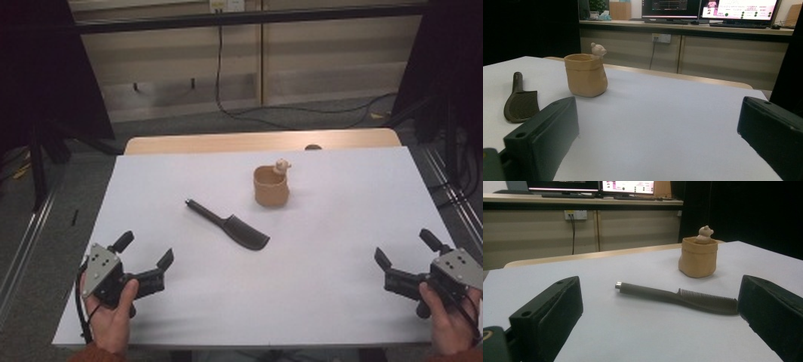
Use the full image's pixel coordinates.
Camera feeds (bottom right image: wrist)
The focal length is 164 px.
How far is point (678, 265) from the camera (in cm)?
42.5
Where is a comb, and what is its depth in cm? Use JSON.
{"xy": [679, 297], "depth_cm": 27.7}
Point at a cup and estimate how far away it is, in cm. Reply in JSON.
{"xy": [697, 256], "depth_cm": 34.0}
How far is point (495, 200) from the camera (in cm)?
103.7
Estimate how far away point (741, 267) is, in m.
0.435
